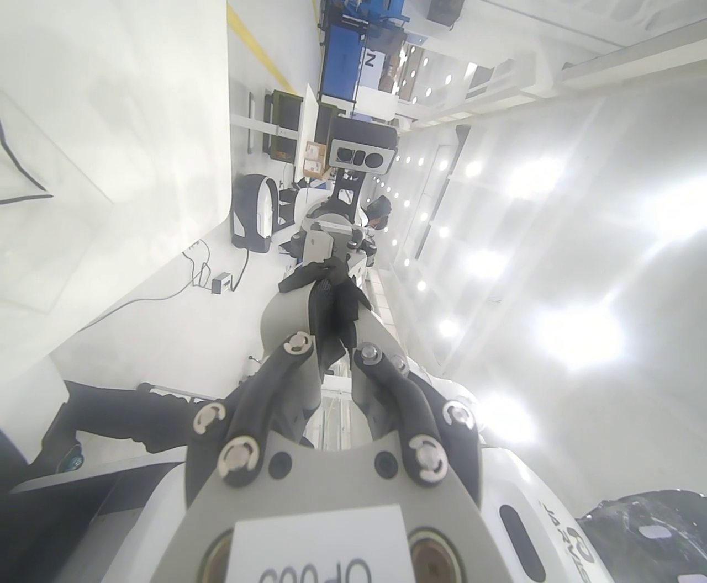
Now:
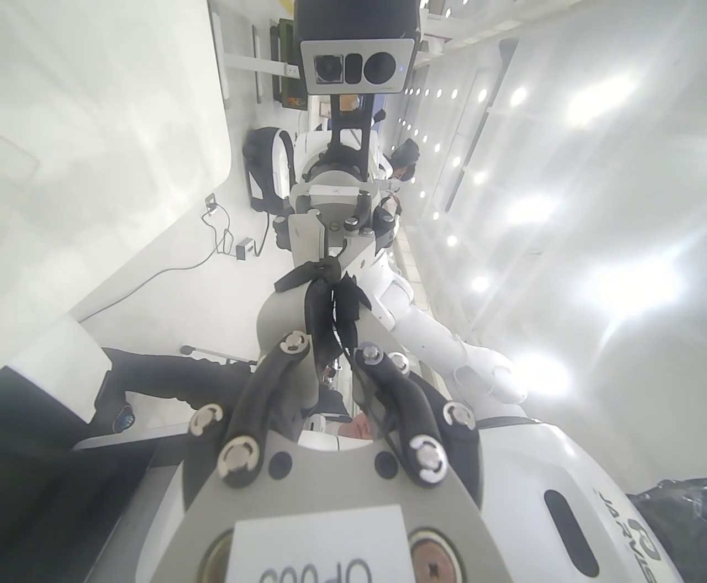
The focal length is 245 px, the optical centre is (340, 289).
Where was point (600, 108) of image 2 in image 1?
[536, 184]
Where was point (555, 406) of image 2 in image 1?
[524, 452]
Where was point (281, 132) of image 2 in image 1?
[268, 180]
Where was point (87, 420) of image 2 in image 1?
[29, 461]
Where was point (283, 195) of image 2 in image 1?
[264, 234]
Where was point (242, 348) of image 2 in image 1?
[207, 386]
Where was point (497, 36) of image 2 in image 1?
[454, 122]
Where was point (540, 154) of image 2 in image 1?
[493, 216]
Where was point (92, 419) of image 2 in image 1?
[36, 459]
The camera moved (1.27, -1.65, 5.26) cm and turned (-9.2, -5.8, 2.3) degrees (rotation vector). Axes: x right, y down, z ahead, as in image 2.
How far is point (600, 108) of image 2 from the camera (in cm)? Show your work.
In image 1: (536, 184)
Lens distortion: small
Corrected for the turn = (536, 184) rotated by (9.2, 5.8, -2.3) degrees = (597, 109)
Disparity in x = 597 - 600 = -3 px, too small to triangulate
Estimated depth ≈ 327.9 cm
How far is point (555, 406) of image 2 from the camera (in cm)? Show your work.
In image 1: (524, 452)
Lens distortion: small
Corrected for the turn = (524, 452) rotated by (9.2, 5.8, -2.3) degrees = (553, 403)
Disparity in y = 403 - 406 = -3 px, too small to triangulate
Estimated depth ≈ 369.0 cm
